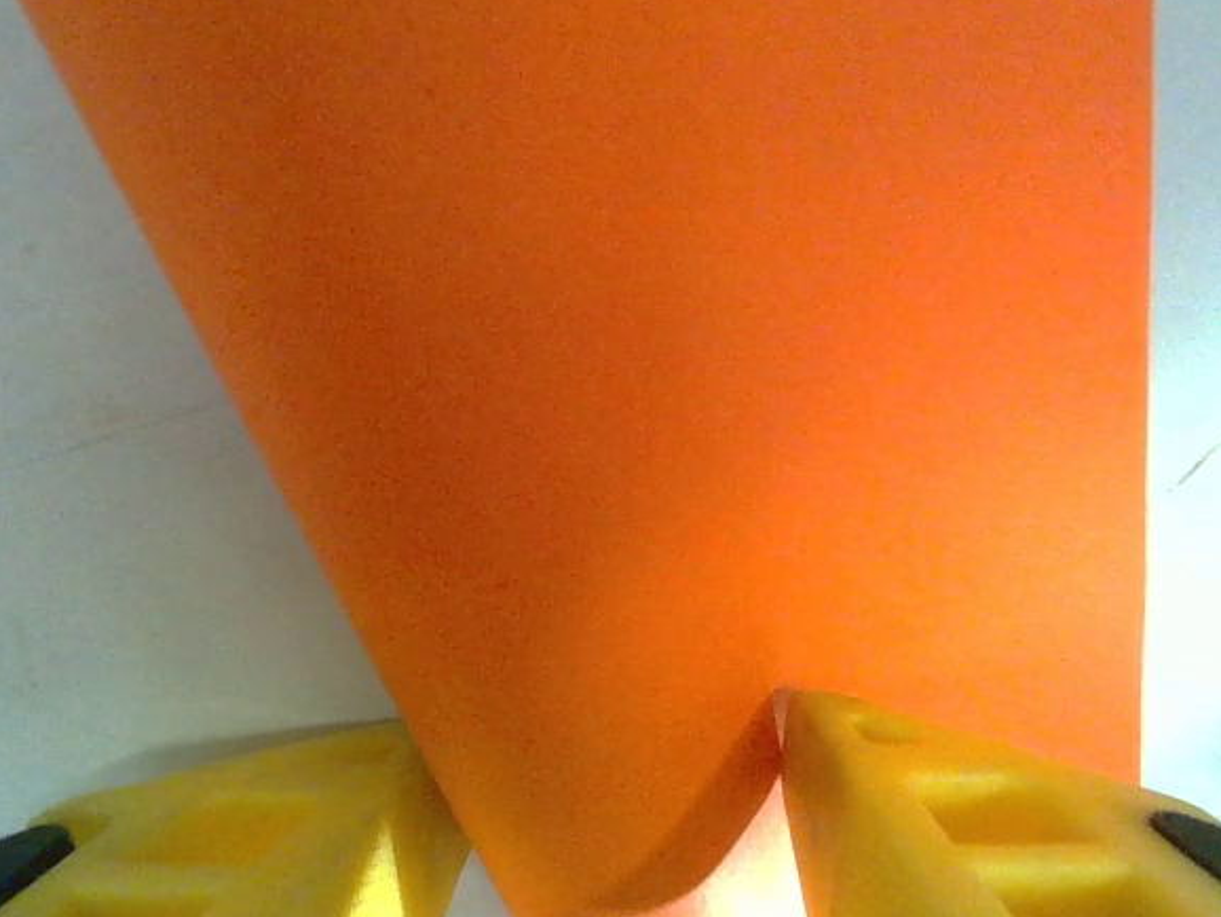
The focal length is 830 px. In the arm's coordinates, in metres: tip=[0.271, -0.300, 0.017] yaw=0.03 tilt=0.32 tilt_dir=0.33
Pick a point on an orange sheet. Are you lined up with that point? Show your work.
Orange sheet: at (651, 343)
Spot straight below the gripper: (602, 734)
Error right in the picture ≈ 0.004 m
Error up in the picture ≈ 0.046 m
Picture right, in the arm's axes = (cos(yaw), sin(yaw)) = (cos(0.03), sin(0.03)) = (1.000, 0.030)
Picture up, in the arm's axes = (-sin(yaw), cos(yaw)) = (-0.030, 1.000)
Move = error right * picture right + error up * picture up = 0.004 * (1.000, 0.030) + 0.046 * (-0.030, 1.000) = (0.003, 0.046) m
Goal = tip + move = (0.271, -0.300) + (0.003, 0.046) = (0.274, -0.254) m
Distance to move = sqrt(0.003^2 + 0.046^2) = 0.046 m
Lined up (within 0.02 m)? 0.046 >= 0.02, so no
